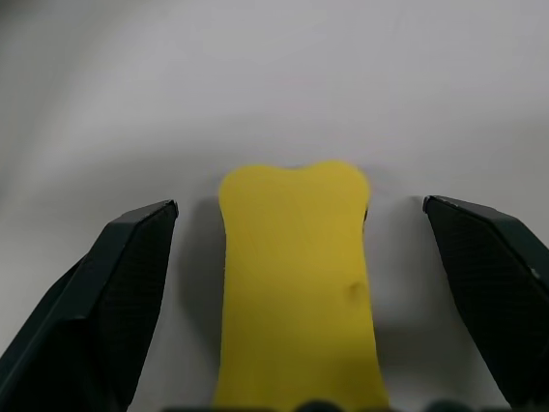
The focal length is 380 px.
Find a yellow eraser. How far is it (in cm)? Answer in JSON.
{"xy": [298, 334], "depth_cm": 7.9}
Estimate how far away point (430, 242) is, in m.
0.101
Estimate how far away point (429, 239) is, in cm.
10.1
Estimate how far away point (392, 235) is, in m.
0.103
